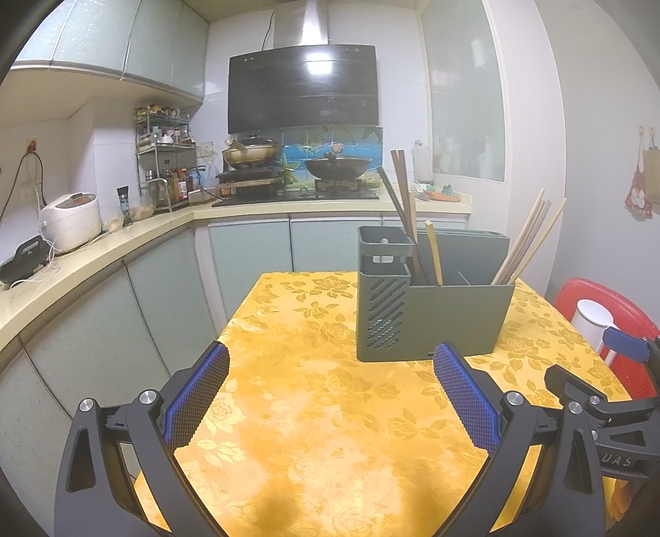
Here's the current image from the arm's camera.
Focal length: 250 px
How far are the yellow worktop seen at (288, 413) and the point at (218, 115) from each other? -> 65.6 inches
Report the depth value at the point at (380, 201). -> 37.9 inches
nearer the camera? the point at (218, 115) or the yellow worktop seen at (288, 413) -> The yellow worktop seen at (288, 413)
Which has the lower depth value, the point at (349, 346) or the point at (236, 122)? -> The point at (349, 346)
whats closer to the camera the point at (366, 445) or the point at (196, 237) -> The point at (366, 445)
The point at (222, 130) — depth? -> 51.3 inches
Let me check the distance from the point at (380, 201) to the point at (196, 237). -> 31.6 inches
